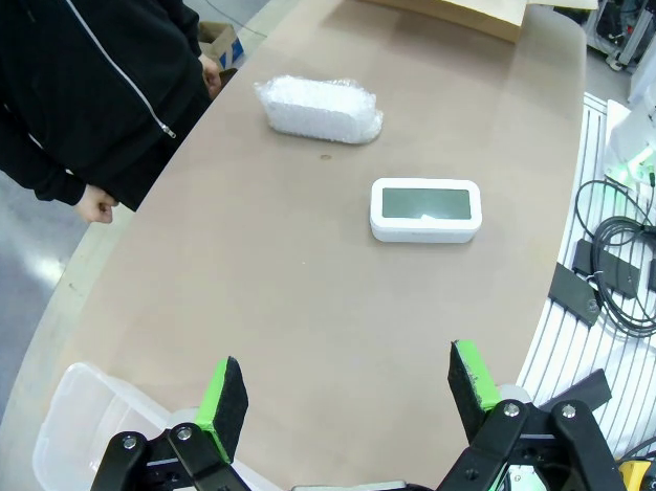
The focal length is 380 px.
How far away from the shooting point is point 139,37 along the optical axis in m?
0.506

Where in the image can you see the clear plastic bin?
(80, 425)

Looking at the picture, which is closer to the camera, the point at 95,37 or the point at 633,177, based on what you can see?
the point at 95,37

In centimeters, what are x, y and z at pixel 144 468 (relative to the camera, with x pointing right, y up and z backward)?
(-5.1, -6.2, -8.4)

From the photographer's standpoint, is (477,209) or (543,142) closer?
(477,209)

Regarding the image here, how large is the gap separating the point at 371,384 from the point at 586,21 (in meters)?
2.234

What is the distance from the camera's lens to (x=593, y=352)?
525 mm

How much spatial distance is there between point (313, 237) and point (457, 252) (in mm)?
189

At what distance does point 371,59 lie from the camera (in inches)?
23.71

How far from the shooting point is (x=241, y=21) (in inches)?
79.95

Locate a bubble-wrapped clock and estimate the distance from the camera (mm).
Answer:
(318,110), 485 mm

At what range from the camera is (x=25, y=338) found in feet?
4.761

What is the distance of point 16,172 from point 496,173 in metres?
0.780

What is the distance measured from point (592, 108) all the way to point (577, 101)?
0.809ft

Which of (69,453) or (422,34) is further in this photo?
(422,34)

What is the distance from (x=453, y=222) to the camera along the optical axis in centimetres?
43.6

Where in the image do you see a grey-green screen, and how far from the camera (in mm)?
[425,210], 445 mm

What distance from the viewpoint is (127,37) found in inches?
19.15

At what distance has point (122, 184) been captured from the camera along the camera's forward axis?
677 mm

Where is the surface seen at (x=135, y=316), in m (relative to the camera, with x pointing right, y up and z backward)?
(-0.276, -0.102, -0.490)
